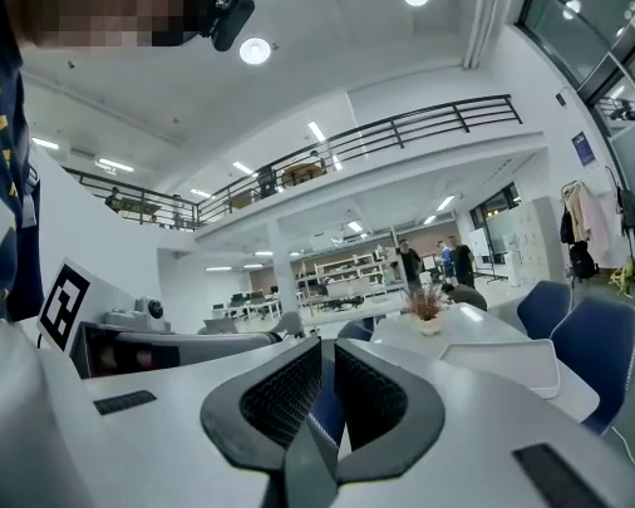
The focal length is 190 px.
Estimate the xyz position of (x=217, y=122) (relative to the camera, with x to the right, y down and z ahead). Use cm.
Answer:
(-251.7, -323.6, 385.0)

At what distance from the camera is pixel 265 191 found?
3977 millimetres

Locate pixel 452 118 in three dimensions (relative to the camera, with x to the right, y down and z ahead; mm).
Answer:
(2437, -2469, 2520)

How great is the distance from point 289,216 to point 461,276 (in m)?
3.526

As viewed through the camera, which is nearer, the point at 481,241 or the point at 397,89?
the point at 397,89

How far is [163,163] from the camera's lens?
15.488 ft

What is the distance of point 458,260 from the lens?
3.146 metres

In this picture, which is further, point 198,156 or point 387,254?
point 198,156

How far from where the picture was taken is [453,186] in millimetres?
3805

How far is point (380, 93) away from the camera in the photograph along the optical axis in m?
3.116

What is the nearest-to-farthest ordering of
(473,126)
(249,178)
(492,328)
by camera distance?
(492,328) → (473,126) → (249,178)

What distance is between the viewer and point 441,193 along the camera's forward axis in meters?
4.173

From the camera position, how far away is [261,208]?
138.54 inches

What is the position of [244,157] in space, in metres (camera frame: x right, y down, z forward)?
(-2.527, -3.263, 5.833)

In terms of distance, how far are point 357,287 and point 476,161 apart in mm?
2910

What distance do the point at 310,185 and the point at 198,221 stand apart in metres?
3.345

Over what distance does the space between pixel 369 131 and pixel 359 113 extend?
23.84 inches

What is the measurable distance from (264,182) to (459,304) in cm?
409.2

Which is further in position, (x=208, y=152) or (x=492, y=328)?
(x=208, y=152)

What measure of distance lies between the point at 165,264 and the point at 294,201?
13.875 feet

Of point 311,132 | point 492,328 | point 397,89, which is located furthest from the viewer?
point 311,132

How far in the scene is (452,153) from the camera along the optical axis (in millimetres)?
2389

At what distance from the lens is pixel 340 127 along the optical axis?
16.671 ft
